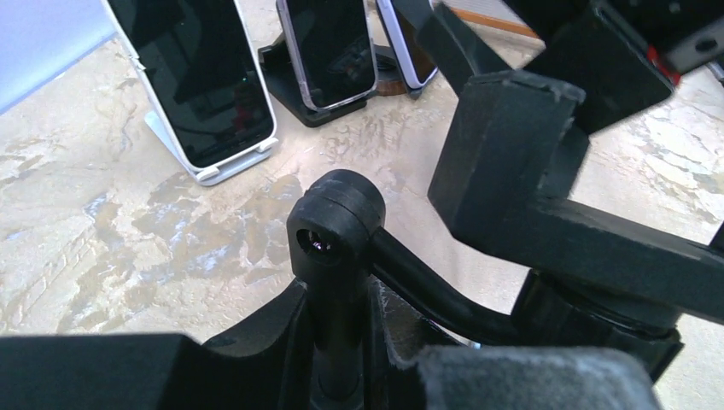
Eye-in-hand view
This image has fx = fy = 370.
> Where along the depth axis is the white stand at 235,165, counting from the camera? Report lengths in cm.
27.9 cm.
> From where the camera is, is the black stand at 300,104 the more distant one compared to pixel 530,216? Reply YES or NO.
YES.
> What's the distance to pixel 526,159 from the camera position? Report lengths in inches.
3.5 in.
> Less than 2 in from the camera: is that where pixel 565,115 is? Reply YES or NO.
NO.
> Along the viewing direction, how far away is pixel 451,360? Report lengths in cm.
3.3 cm.
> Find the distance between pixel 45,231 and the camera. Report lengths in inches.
9.6 in.
